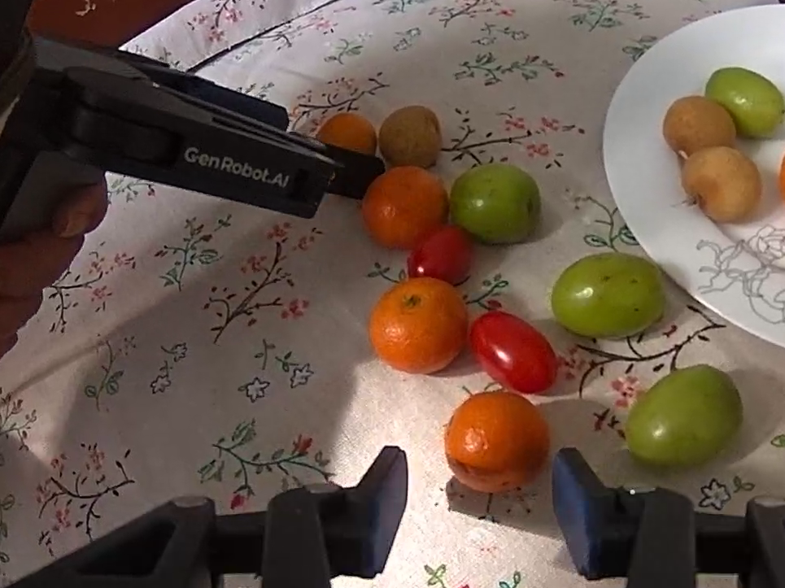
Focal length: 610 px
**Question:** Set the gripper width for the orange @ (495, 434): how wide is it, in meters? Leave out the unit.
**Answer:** 0.029

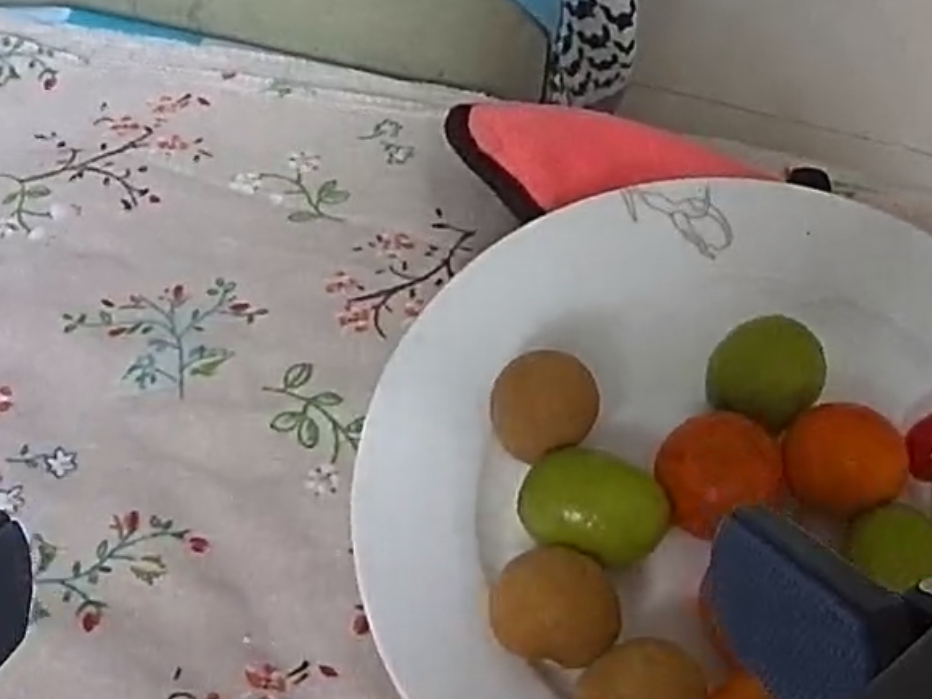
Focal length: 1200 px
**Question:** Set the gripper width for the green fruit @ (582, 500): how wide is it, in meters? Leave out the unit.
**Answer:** 0.023

